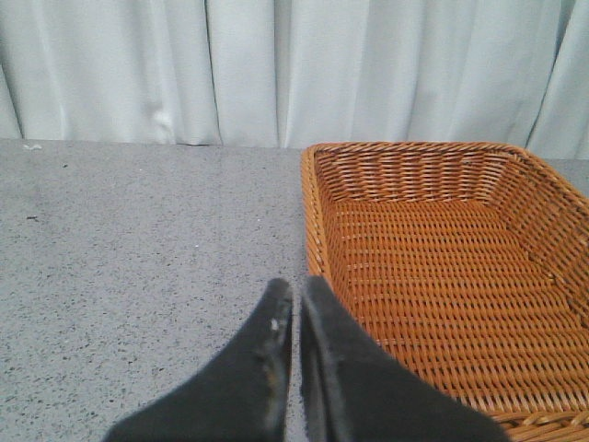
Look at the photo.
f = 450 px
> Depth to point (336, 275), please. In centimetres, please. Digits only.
33.3
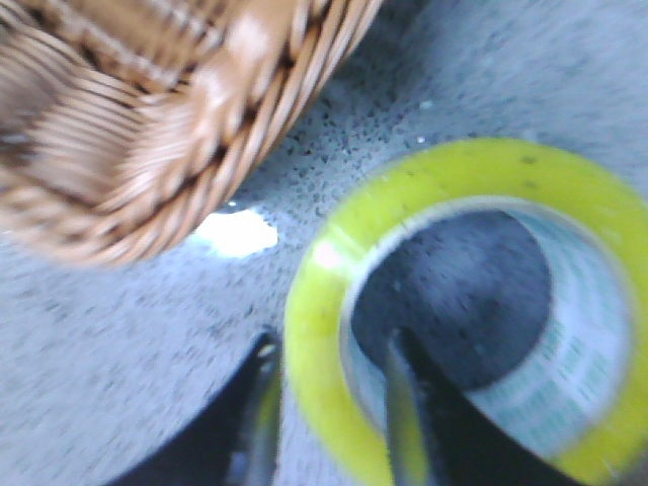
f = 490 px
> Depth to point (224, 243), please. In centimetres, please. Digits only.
18.2
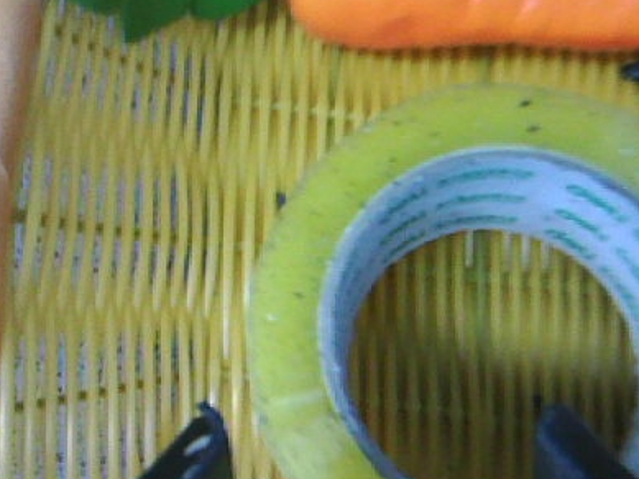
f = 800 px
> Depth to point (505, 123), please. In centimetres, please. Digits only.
18.2
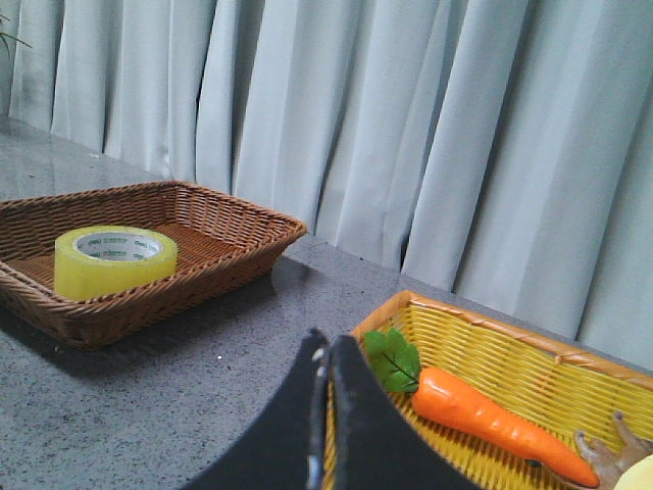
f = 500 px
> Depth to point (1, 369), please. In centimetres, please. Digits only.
38.5
